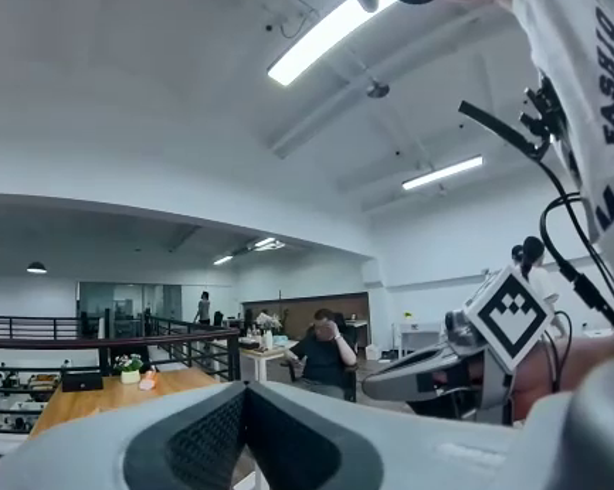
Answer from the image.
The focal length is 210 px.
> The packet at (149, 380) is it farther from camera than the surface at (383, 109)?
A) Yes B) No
B)
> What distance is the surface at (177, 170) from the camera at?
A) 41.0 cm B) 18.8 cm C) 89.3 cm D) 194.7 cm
D)
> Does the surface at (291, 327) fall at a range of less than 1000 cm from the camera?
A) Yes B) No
A)
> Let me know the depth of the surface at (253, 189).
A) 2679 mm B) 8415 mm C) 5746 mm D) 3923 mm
A)
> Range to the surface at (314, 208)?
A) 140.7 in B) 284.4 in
A)
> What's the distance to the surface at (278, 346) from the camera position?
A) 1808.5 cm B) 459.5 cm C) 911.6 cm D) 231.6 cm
D)
